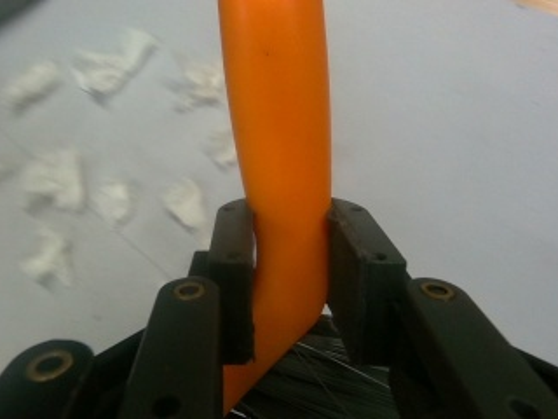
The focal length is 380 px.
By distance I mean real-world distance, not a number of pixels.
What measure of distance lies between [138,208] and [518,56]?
277 millimetres

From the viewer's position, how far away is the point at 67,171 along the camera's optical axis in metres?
0.250

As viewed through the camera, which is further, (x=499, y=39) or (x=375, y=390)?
(x=499, y=39)

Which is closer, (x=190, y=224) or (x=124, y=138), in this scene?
(x=190, y=224)

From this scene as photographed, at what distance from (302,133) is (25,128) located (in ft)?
0.957

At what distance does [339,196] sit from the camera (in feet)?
0.788

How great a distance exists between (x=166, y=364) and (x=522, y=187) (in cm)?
24.2

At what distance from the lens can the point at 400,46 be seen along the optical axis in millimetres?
278

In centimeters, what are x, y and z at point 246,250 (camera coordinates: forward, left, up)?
(8.0, 0.7, -0.9)

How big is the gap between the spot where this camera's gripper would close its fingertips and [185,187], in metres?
0.147

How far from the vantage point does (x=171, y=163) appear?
0.854 feet

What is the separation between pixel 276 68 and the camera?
83 mm

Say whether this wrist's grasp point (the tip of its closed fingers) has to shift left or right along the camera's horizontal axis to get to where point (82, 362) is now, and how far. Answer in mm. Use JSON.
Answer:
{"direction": "left", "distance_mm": 32}

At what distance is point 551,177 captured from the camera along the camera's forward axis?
0.233 m

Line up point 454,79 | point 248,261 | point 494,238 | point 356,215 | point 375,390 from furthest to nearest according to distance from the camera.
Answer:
point 454,79 → point 494,238 → point 375,390 → point 356,215 → point 248,261

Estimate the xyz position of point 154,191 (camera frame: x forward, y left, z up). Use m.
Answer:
(0.254, 0.085, 0.013)

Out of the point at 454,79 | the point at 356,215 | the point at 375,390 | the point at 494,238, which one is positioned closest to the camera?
the point at 356,215

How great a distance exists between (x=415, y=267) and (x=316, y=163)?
0.499ft

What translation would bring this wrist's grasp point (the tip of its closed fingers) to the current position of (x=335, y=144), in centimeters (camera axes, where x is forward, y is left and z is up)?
(14.1, -3.5, 5.2)

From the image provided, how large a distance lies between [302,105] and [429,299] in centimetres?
4.8

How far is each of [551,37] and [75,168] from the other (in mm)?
338

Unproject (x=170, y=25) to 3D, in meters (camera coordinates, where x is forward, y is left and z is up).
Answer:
(0.308, 0.091, 0.153)

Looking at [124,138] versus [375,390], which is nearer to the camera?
[375,390]

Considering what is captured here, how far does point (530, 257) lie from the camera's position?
0.217 meters

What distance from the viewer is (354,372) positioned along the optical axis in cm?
20.2

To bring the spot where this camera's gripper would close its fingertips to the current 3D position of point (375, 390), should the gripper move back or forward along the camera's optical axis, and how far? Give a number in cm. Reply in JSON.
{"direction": "forward", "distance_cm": 8.5}

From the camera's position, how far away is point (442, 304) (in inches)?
2.71
